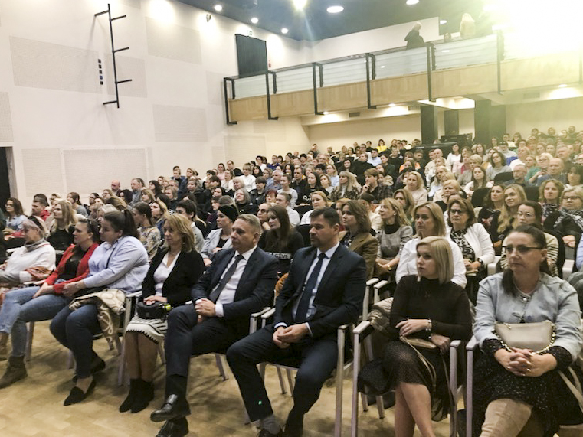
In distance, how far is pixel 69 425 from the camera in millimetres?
2835

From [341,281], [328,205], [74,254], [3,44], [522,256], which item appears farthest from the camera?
[3,44]

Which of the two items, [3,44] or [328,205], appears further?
[3,44]

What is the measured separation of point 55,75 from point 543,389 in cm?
1076

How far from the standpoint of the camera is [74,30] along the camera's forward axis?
1049 cm

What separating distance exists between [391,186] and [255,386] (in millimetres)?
5227

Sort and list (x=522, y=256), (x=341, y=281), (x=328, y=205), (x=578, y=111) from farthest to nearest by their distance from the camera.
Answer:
(x=578, y=111)
(x=328, y=205)
(x=341, y=281)
(x=522, y=256)

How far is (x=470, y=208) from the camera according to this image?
11.7ft

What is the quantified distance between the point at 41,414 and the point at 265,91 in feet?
37.2

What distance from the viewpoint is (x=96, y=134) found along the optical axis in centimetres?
1089

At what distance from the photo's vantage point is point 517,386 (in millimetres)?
2010

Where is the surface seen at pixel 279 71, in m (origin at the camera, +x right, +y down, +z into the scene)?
(-0.33, -3.91, 12.89)

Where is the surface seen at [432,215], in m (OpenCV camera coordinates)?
(0.91, -0.02, 3.12)

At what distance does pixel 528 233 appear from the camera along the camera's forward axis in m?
2.23

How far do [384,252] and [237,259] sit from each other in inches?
53.9

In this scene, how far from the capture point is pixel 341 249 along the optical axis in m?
2.73

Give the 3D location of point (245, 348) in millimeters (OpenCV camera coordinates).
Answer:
(-244, 690, 2567)

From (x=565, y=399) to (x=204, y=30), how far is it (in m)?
13.7

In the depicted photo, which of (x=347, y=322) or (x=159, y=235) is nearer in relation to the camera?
(x=347, y=322)

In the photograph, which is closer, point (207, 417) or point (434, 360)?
point (434, 360)

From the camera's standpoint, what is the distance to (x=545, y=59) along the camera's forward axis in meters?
9.39

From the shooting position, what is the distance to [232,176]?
35.5 feet

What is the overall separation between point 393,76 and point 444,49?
124 centimetres
